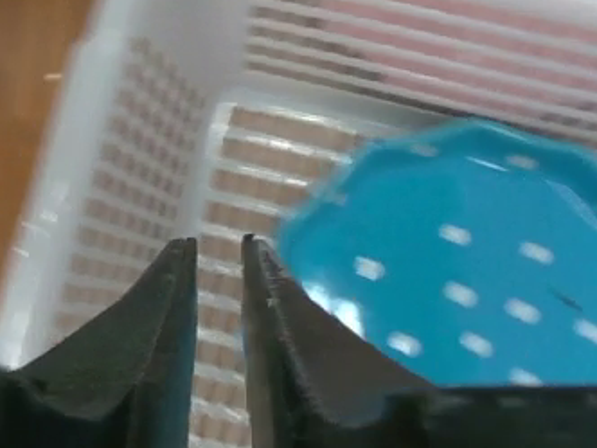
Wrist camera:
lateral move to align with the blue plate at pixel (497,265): Right 0.123 meters
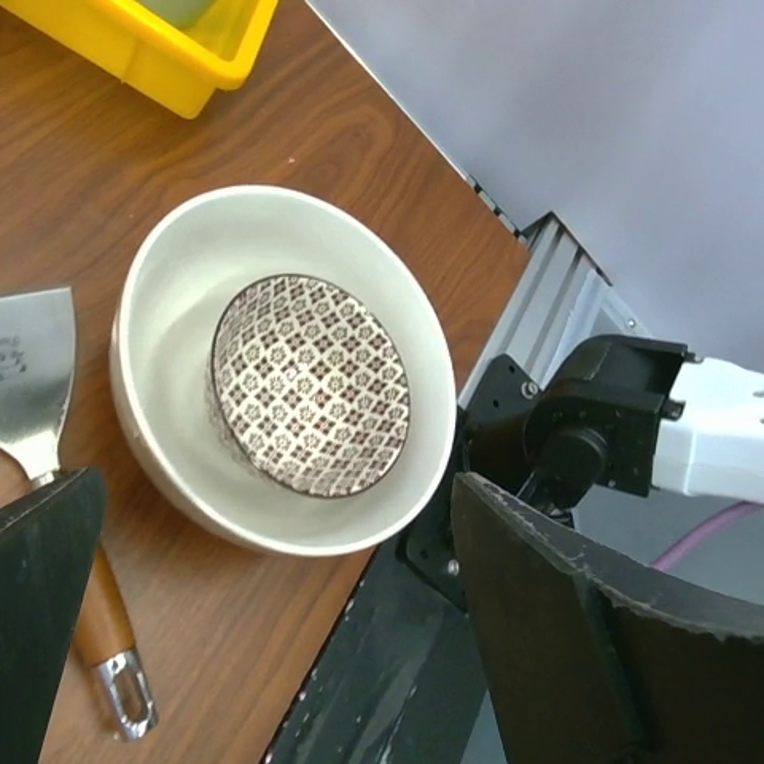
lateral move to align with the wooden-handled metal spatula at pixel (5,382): Left 0.140 meters
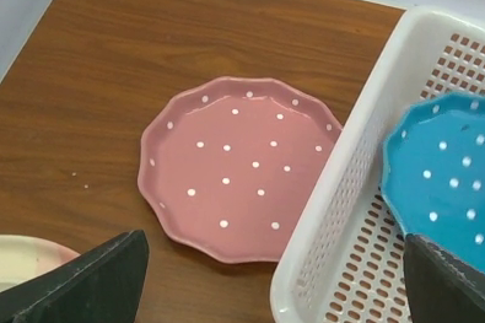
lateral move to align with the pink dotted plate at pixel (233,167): Left 0.051 meters
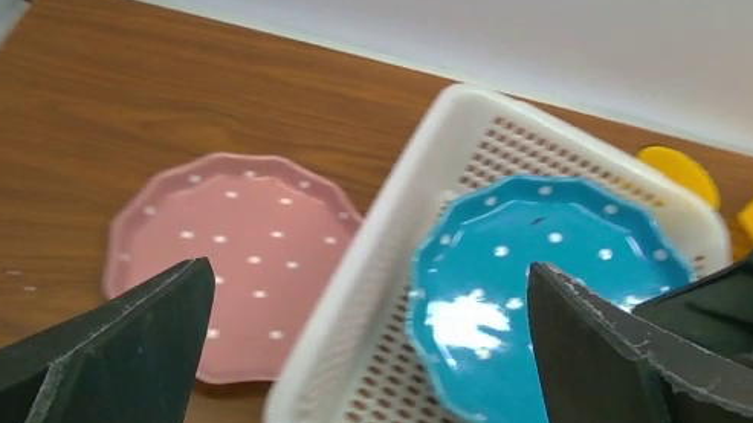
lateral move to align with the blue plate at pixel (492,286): Right 0.073 meters
